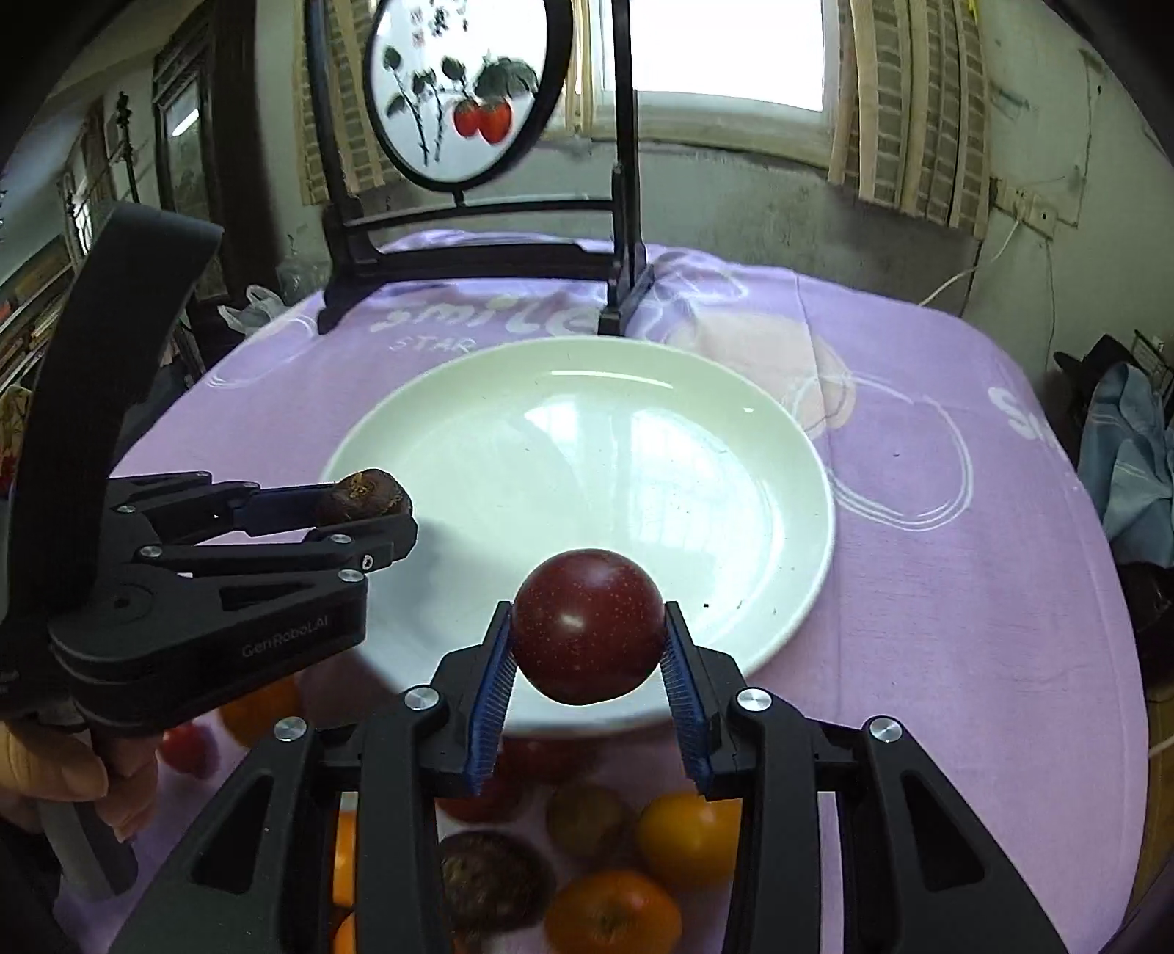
[request] Is the measured width of the dark red plum below 0.01 m?
a. No b. Yes
[reply] a
[request] As the image shows it, is the brown fruit @ (362, 496) left or right of the dark red plum?
a. right b. left
[reply] b
[request] If the robot picked up the brown fruit @ (362, 496) and set it down at the dark red plum, would the object move farther from the camera or closer to the camera?
a. farther b. closer
[reply] b
